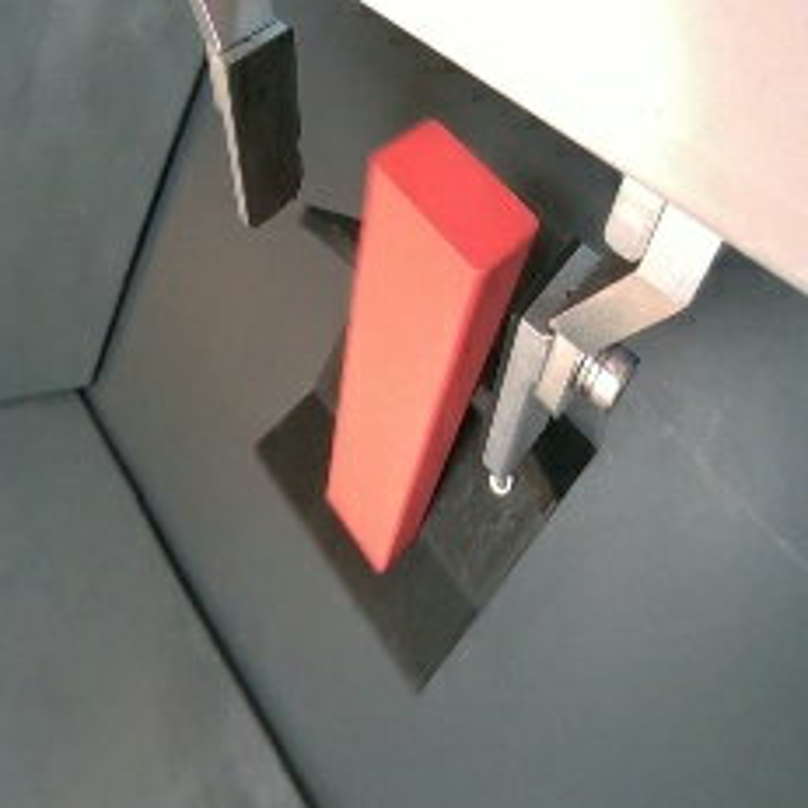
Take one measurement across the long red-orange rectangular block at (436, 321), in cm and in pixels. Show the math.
Physical span ≈ 14.2 cm
Opposite edges: (406, 544), (460, 145)
Span in pixels = √((460 − 406)² + (544 − 145)²) = 403 px
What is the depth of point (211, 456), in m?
0.350
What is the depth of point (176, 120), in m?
0.332
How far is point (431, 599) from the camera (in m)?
0.254
